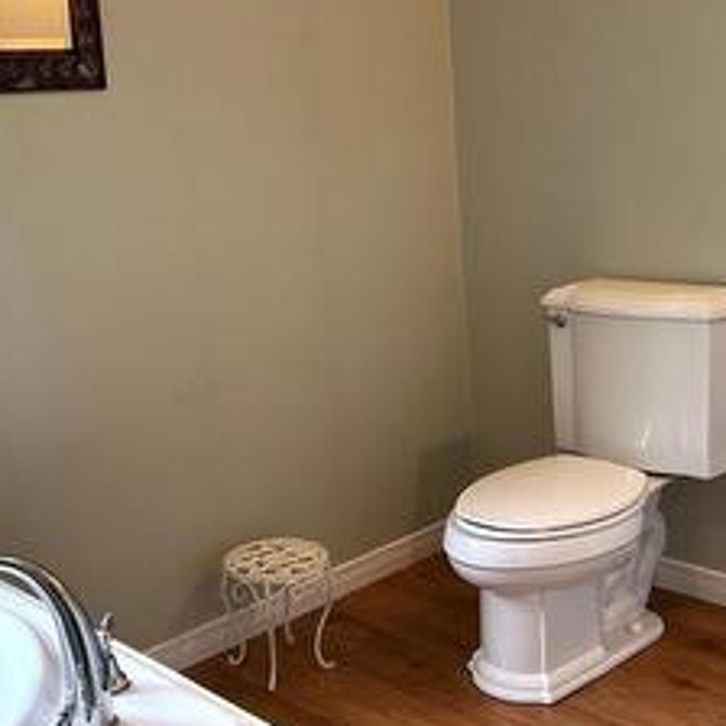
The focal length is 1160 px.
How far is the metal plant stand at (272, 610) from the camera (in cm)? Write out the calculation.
Edge pixels: (275, 536), (275, 690)
Physical size ≈ 34.9 cm
Apparent size = 690 - 536 = 154 px
Depth = focal length · physical size / apparent size = 1160 · 34.9 / 154 = 262.9 cm
